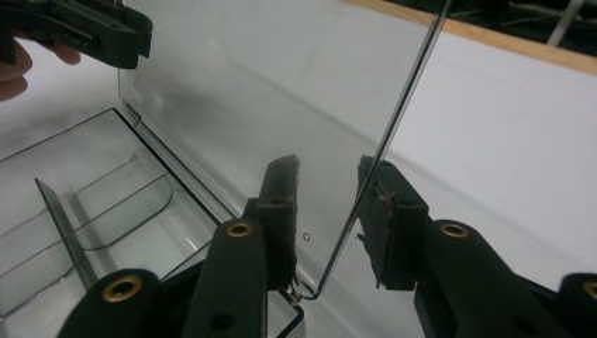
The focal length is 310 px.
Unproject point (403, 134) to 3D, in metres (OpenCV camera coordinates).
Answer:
(0.079, -0.026, 0.229)

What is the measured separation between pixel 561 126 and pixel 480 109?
0.054m

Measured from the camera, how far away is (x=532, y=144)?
21.4 cm

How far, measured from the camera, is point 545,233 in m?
0.170

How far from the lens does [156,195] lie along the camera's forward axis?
0.204 meters

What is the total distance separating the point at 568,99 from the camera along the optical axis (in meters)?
0.244

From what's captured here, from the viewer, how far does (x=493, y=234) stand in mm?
171

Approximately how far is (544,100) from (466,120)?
0.070 metres

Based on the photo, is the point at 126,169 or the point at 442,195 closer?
the point at 442,195

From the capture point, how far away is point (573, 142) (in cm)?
21.2

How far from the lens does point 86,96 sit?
0.966 feet

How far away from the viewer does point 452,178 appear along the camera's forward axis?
19.9cm

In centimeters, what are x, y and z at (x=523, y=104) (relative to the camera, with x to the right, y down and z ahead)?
(18.0, -5.1, 24.2)

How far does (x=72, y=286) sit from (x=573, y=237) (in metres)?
0.276

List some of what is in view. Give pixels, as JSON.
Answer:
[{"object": "lid", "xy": [282, 85]}]

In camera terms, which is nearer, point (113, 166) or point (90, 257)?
point (90, 257)

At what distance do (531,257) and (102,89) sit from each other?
37.0cm

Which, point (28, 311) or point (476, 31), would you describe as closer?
point (28, 311)
